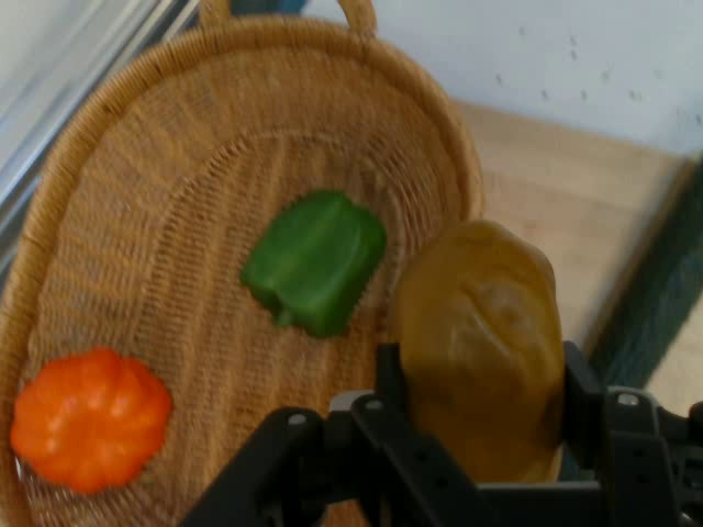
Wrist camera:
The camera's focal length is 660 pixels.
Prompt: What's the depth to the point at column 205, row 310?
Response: Around 43.8 centimetres.

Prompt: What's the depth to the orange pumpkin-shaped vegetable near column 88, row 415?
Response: Around 36.0 centimetres.

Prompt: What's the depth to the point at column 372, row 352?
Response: Around 41.4 centimetres.

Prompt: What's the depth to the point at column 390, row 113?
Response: Around 43.0 centimetres.

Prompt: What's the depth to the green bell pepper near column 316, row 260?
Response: Around 36.8 centimetres.

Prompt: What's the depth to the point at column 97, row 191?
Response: Around 43.4 centimetres.

